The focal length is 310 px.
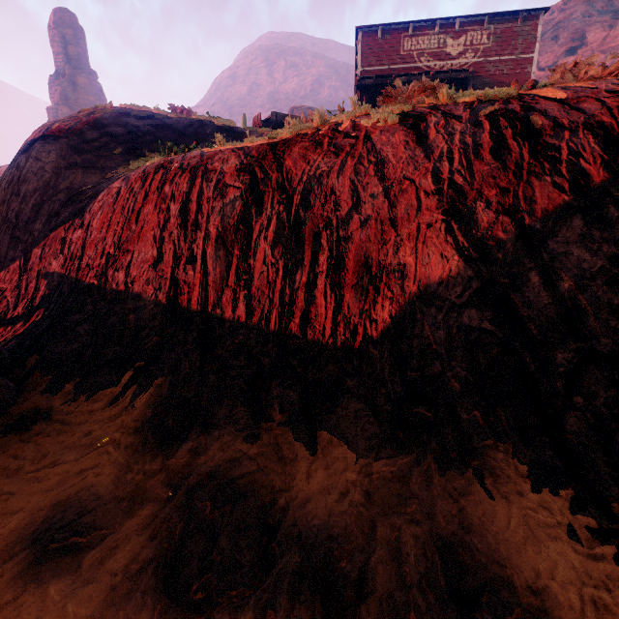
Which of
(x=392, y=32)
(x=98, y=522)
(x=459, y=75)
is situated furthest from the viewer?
(x=392, y=32)

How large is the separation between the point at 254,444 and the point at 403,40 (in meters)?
23.7

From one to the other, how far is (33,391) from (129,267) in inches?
103

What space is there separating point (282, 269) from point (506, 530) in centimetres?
414

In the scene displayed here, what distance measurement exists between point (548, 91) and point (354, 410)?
260 inches

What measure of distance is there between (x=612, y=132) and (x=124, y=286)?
27.4 feet

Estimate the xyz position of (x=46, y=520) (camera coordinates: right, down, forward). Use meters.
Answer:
(-2.52, 2.03, 2.97)

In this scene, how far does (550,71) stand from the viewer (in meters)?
6.66

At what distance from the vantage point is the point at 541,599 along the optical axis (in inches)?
89.5

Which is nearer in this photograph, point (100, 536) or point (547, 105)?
point (100, 536)

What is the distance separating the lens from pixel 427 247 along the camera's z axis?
14.5ft

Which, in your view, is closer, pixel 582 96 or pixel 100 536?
pixel 100 536

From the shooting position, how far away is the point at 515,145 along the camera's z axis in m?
4.70

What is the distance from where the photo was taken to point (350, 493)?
313 centimetres

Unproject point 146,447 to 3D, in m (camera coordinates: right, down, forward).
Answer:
(-2.04, 1.72, 3.87)

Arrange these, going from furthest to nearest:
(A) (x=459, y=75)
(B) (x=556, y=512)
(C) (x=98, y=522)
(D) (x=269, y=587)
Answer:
(A) (x=459, y=75) → (C) (x=98, y=522) → (B) (x=556, y=512) → (D) (x=269, y=587)

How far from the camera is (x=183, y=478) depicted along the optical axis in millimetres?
3459

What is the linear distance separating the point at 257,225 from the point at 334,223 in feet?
4.48

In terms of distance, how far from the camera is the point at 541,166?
4430 mm

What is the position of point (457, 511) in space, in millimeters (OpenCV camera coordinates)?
(1379, 1873, 2875)

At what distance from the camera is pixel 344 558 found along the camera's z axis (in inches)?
103

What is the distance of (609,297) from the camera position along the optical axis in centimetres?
363
